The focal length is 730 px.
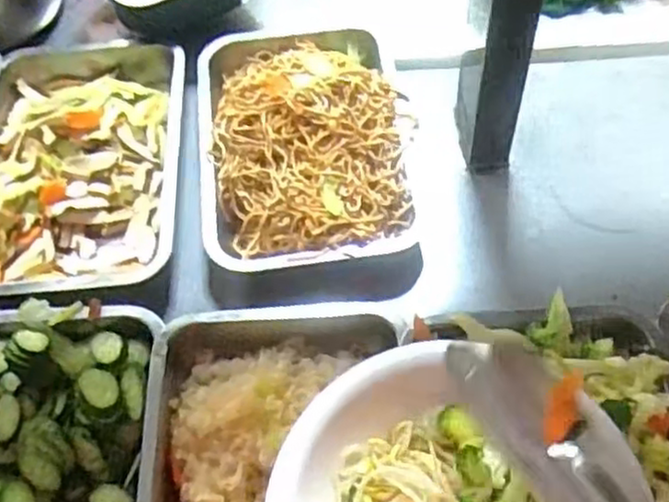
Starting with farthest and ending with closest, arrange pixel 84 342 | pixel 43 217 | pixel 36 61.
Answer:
pixel 36 61 → pixel 43 217 → pixel 84 342

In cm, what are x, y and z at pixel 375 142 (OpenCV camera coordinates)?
(3.8, -9.9, 67.0)

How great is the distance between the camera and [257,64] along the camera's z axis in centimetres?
74.8

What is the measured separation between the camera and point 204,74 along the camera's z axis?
738 mm

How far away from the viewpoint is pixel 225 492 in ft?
1.763

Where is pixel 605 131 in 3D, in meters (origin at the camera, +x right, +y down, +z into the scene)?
(0.276, -0.121, 0.744)

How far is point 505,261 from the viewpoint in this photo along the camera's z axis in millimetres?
663

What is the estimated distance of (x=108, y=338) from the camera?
1.978 feet

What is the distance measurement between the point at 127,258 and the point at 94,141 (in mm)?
128

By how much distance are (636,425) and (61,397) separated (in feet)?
1.431

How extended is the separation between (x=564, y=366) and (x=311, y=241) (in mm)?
226

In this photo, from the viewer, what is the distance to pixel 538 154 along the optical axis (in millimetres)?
718

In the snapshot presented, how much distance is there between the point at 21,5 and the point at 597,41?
65.3cm

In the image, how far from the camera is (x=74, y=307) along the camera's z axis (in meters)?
0.610

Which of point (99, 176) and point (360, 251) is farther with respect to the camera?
point (99, 176)

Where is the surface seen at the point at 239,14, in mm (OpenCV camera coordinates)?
(-106, -265, 816)

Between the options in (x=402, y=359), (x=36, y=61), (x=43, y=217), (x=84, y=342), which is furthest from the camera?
(x=36, y=61)

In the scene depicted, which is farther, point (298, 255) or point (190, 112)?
point (190, 112)

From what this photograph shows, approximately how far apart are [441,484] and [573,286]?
290 mm

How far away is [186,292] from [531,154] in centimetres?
35.8

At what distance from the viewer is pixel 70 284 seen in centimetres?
63.9

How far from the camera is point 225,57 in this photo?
0.766 meters

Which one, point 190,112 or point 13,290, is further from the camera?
point 190,112
